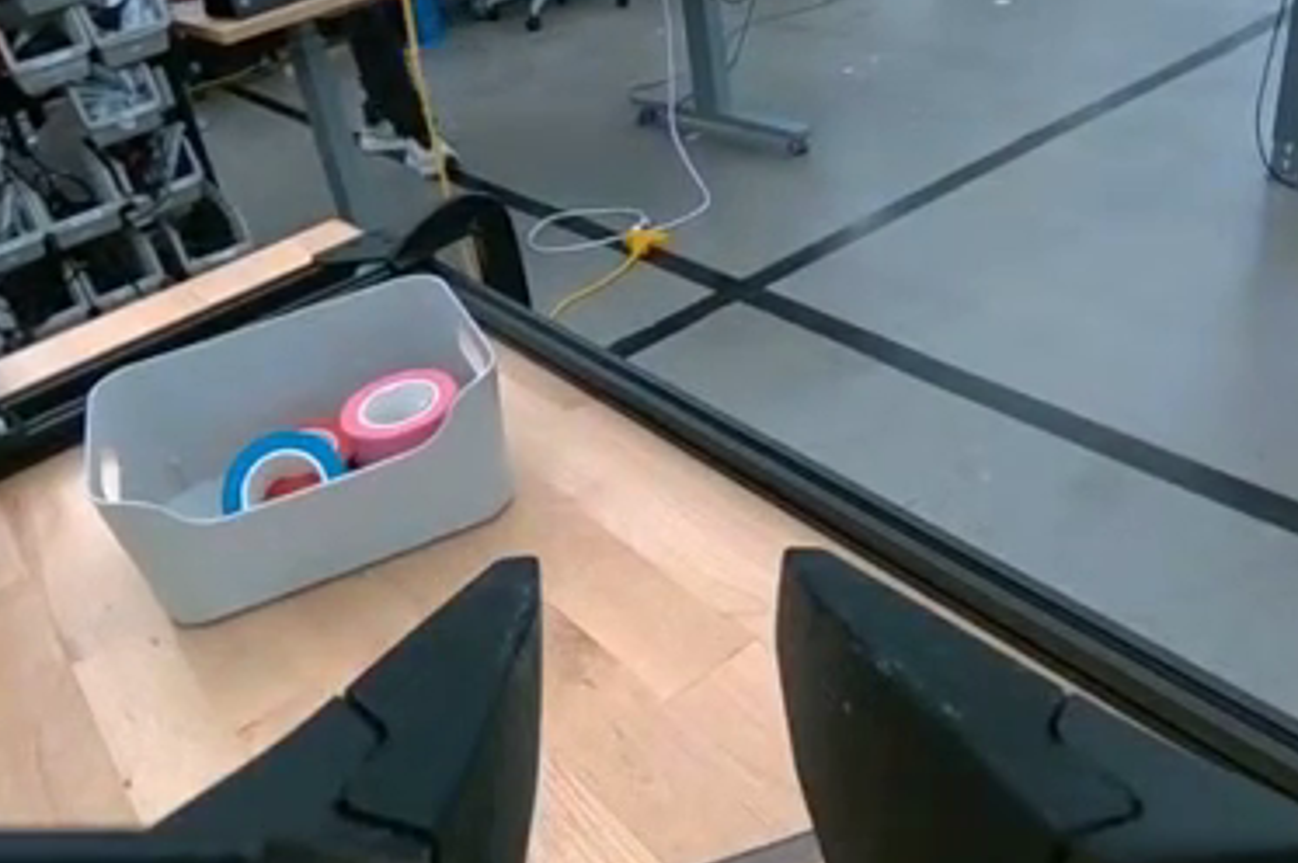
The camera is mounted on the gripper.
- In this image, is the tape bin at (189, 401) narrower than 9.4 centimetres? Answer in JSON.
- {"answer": false}
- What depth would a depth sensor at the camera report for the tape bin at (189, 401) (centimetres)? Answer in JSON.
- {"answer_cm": 60.8}
